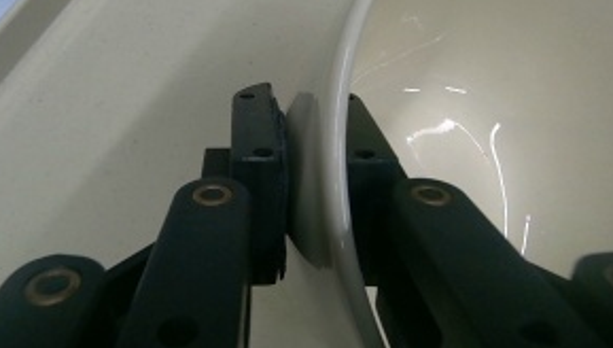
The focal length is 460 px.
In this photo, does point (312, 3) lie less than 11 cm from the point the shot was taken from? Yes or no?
no
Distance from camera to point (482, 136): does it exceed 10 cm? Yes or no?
yes
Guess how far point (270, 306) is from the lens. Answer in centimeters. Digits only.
16.1
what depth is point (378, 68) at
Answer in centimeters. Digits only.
13.1
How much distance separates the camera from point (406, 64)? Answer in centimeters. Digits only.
12.9
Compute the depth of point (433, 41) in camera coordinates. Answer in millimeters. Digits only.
122
